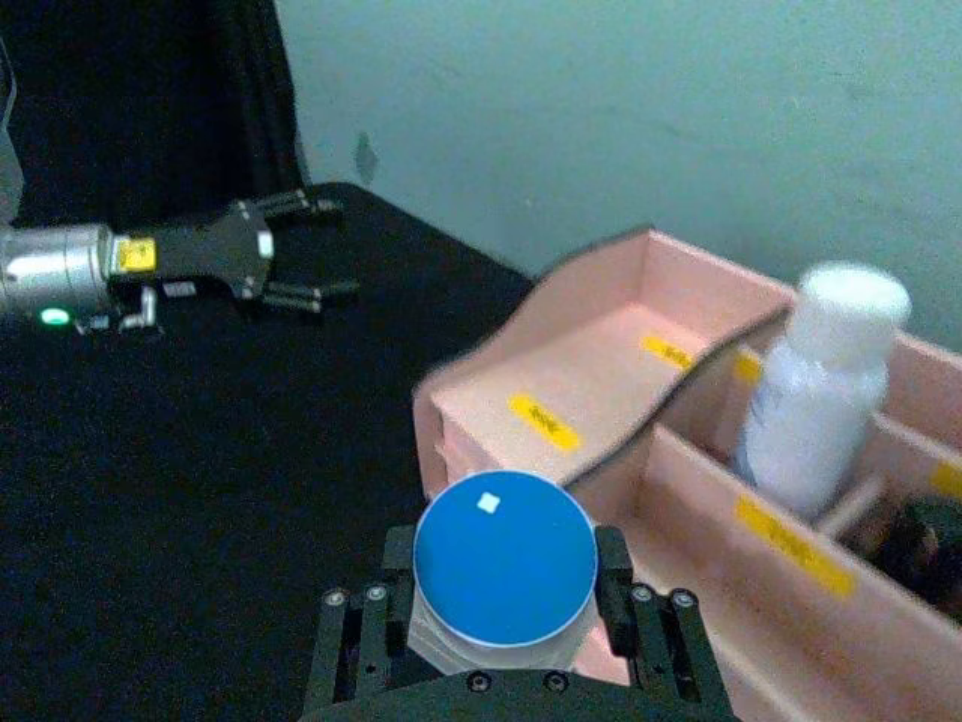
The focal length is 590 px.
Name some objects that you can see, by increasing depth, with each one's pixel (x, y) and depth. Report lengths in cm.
black object: [922, 551]; 21.1 cm
white plastic bottle: [815, 397]; 22.1 cm
pink storage box: [800, 626]; 24.7 cm
black object: [233, 245]; 38.2 cm

